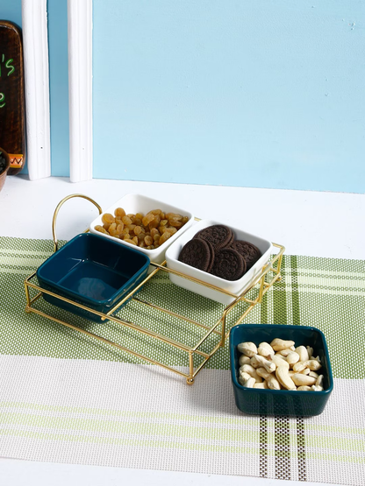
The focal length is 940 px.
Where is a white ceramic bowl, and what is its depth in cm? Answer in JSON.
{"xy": [209, 277], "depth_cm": 101.2}
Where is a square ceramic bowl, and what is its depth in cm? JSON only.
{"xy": [91, 274], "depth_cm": 107.3}
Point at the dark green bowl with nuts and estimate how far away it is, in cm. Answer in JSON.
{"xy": [283, 395], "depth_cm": 90.8}
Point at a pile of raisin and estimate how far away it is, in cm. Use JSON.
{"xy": [142, 227], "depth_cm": 112.1}
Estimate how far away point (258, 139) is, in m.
1.255
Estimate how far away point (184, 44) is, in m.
1.186
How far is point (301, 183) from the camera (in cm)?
129.3
